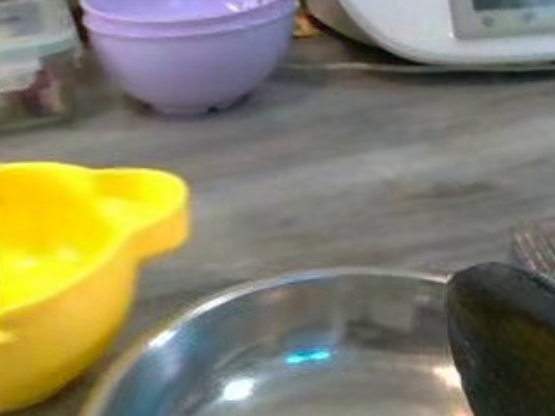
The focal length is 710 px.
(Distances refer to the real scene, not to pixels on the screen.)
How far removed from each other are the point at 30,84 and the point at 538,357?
413 millimetres

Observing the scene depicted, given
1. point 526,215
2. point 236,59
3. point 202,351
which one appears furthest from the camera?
point 236,59

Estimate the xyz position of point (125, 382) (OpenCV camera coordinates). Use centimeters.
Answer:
(-4.4, 5.0, 19.7)

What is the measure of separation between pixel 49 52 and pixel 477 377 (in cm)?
39.6

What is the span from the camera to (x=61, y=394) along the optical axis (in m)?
0.228

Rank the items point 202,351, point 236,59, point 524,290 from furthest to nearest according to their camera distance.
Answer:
point 236,59 > point 202,351 > point 524,290

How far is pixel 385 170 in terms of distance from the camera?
1.276ft

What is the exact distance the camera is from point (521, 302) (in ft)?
0.294

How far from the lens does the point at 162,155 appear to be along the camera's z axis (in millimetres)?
415

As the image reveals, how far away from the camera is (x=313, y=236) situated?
0.329m

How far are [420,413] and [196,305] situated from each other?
7.5cm

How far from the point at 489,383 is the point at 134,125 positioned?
39.2cm

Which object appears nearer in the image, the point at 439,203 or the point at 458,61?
the point at 439,203

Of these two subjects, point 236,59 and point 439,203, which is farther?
point 236,59

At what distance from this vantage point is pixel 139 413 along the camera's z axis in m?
0.197

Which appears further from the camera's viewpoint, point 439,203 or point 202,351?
point 439,203

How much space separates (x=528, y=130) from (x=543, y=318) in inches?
14.48

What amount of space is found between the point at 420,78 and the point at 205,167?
0.191m

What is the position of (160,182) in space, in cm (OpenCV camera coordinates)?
(-4.2, -0.9, 24.6)

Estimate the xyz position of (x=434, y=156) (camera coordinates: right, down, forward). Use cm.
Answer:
(8.4, -2.8, 40.3)

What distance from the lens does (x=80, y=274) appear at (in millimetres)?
202

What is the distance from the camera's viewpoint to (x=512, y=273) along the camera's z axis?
0.098 meters

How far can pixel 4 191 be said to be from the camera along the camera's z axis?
263 millimetres
